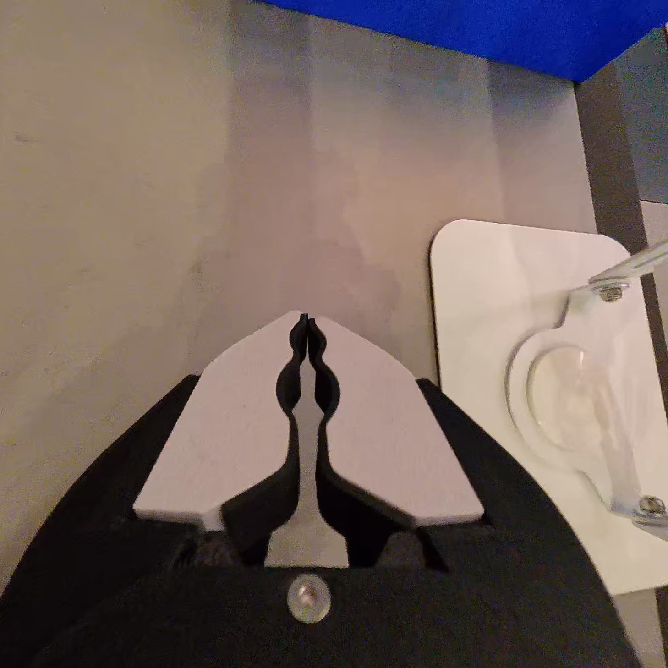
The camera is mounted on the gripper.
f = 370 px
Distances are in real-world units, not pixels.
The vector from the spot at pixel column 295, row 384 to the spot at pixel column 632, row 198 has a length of 33.5cm.
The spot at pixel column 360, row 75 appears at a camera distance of 24.7cm.
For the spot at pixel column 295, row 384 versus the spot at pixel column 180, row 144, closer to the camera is the spot at pixel column 295, row 384.
